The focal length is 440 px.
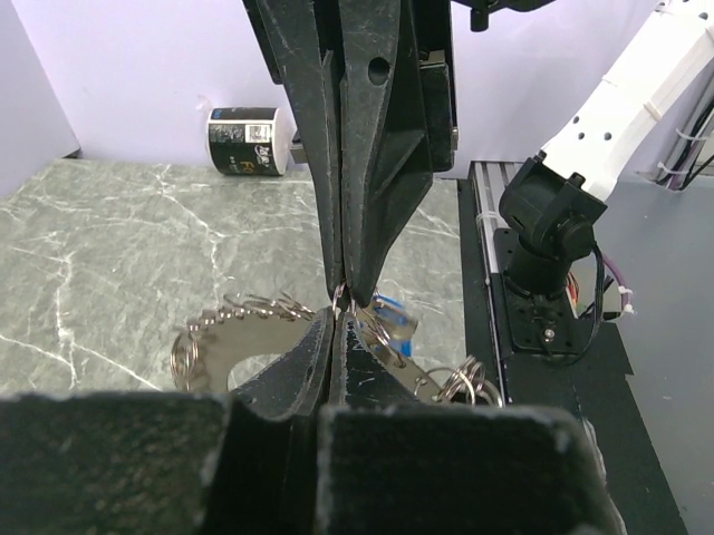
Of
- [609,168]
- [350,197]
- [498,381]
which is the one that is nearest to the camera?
[350,197]

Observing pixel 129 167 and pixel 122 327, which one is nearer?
pixel 122 327

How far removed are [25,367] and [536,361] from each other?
0.516 m

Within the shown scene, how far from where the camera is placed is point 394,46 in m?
0.139

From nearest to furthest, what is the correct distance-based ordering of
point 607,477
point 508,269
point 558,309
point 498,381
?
point 607,477 < point 498,381 < point 558,309 < point 508,269

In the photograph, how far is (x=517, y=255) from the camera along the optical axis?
1.564 feet

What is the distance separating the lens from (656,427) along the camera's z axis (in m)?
0.378

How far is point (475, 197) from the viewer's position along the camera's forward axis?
2.202ft

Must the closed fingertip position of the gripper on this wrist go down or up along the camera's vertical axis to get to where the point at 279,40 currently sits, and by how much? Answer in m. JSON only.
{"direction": "up", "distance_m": 0.095}

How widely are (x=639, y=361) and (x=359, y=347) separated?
0.431m

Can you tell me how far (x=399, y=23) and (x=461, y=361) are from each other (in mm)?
355

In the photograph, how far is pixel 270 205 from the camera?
0.647 metres

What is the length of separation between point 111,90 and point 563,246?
2.412 feet

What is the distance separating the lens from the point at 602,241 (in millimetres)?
568

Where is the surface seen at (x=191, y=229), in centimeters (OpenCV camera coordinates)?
(-22.9, -5.7, 60.7)

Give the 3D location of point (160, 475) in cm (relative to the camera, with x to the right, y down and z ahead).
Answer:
(-1.4, 1.4, 3.0)

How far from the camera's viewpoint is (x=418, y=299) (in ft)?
1.648

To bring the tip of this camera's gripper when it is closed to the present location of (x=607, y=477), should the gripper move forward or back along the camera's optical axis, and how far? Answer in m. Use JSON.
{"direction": "forward", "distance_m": 0.197}

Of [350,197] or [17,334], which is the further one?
[17,334]

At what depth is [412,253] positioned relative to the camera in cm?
56.2

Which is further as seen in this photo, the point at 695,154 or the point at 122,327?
the point at 695,154

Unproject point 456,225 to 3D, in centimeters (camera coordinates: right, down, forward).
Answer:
(14.0, -6.2, 60.5)

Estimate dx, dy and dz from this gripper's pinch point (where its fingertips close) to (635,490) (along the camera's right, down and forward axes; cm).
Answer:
(22.6, 15.6, 19.0)

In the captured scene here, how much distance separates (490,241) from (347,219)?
45.8cm

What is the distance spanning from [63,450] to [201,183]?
72.1 cm

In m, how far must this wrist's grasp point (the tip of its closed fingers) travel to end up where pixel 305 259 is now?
0.413

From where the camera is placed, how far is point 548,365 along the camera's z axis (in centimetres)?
42.8
